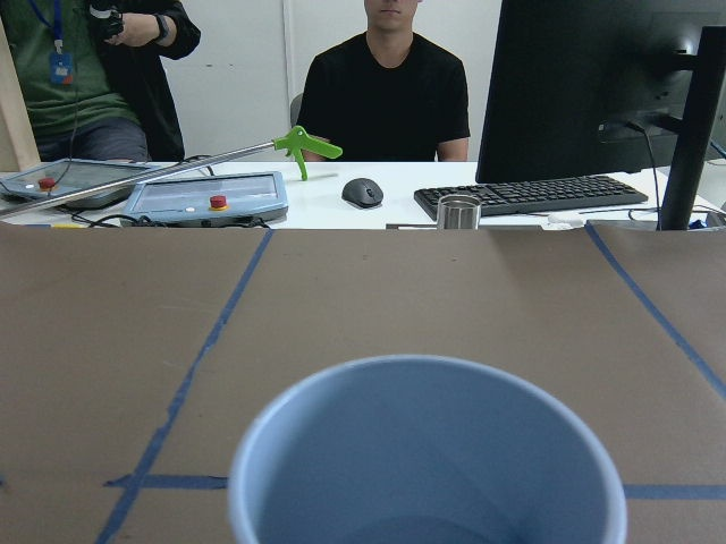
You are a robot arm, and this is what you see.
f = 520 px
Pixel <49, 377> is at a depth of 40.7 centimeters.
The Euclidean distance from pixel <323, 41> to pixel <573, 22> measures 190.5 centimeters.
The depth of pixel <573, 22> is 63.5 centimeters.
